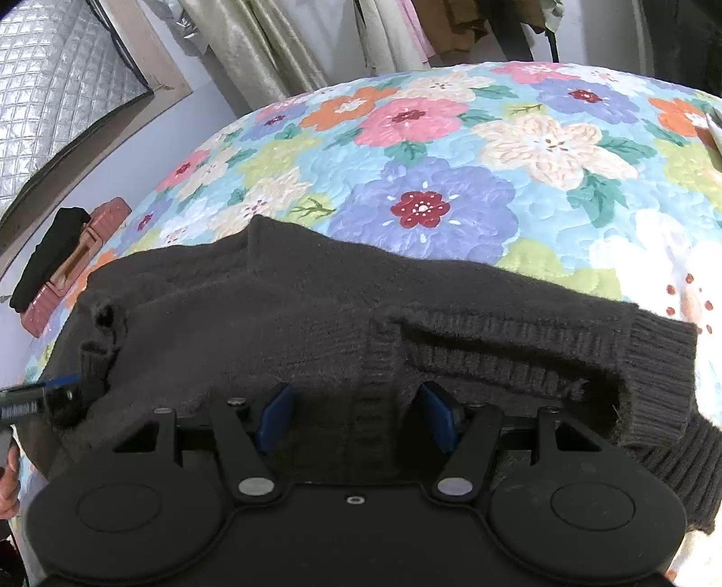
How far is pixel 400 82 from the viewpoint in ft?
1.682

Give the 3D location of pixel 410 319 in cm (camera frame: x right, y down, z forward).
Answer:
(2.2, 0.3, 12.9)

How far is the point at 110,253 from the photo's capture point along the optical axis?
1.819 ft

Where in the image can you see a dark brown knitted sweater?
(315, 316)

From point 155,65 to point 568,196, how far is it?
1.428m

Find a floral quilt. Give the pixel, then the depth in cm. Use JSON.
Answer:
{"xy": [451, 180], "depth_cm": 26.8}

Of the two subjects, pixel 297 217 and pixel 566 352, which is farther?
pixel 297 217

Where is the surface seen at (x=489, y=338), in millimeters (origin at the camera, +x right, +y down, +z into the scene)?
(48, 9, 114)

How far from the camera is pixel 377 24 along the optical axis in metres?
0.659

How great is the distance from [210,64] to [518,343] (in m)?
1.571

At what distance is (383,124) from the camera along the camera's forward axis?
394mm

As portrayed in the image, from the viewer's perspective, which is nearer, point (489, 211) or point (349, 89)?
point (489, 211)

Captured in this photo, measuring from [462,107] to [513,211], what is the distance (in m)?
0.235

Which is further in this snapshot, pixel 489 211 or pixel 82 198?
pixel 82 198

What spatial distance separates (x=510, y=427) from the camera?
0.265 feet

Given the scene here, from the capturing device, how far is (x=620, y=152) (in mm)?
218

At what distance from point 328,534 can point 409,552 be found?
0.52 inches

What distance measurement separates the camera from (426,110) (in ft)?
1.247

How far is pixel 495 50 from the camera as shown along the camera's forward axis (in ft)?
2.168
